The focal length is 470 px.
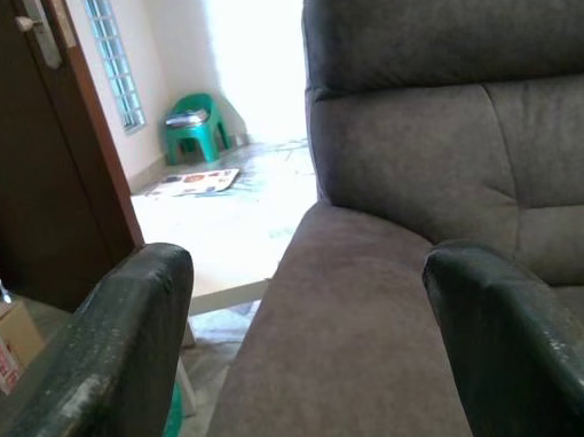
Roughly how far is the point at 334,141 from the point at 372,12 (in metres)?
0.202

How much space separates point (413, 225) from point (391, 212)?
0.042 meters

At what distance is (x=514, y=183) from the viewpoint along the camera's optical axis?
70.3cm

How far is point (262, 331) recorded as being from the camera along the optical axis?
0.516 m

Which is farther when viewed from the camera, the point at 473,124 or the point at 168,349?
the point at 473,124

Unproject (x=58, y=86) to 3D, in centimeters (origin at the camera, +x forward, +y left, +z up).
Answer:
(111.9, 57.0, 32.4)

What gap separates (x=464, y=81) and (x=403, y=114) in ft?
0.342

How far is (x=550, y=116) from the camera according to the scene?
695 millimetres

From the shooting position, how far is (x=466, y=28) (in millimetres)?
683

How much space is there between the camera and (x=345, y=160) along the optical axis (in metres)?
0.761

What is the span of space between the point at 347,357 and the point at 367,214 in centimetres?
35.8

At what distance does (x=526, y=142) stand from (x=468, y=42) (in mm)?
171

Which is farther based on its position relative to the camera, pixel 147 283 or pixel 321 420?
pixel 321 420

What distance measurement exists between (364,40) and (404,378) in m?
0.518

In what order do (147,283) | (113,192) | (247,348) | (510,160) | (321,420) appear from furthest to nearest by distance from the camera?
(113,192), (510,160), (247,348), (321,420), (147,283)

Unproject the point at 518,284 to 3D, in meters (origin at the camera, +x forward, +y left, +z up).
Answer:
(0.073, -0.036, -0.010)

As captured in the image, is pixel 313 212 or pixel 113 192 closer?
pixel 313 212

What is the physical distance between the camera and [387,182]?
0.735 m

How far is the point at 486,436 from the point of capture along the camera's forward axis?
3.10 inches

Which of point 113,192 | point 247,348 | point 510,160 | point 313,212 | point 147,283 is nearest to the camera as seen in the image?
point 147,283

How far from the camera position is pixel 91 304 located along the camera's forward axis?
6.8 cm

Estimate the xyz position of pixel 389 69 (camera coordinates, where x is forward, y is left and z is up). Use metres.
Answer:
(0.731, -0.153, 0.234)

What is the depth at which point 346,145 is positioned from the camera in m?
0.758
